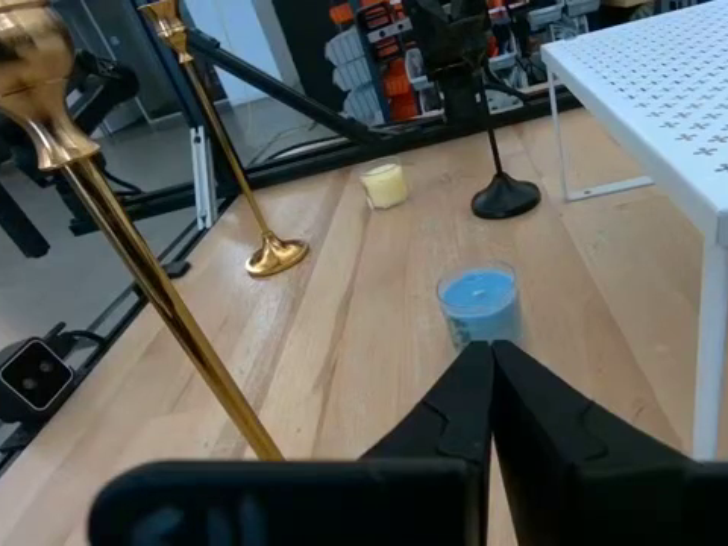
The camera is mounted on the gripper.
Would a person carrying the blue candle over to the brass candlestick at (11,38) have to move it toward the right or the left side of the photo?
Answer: left
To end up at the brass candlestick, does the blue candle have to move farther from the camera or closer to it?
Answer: closer
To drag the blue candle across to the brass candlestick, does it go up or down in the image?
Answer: up
